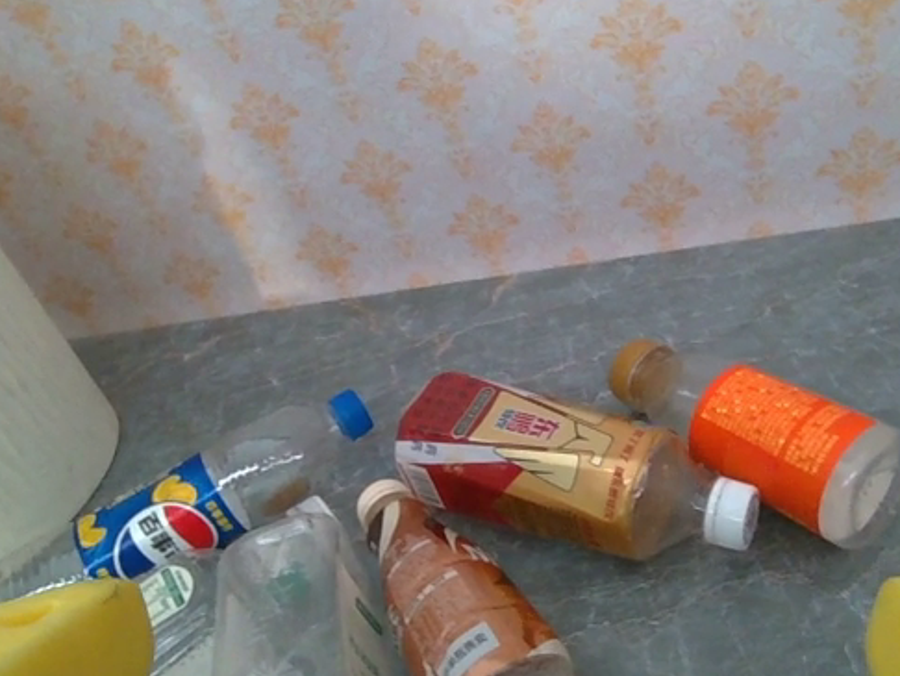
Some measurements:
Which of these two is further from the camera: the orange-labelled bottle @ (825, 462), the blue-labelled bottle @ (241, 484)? The blue-labelled bottle
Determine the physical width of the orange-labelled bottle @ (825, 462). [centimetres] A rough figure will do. 5 cm
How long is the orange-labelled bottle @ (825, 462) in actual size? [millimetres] 158 mm
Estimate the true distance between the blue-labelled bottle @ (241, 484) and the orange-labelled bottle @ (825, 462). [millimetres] 305 mm
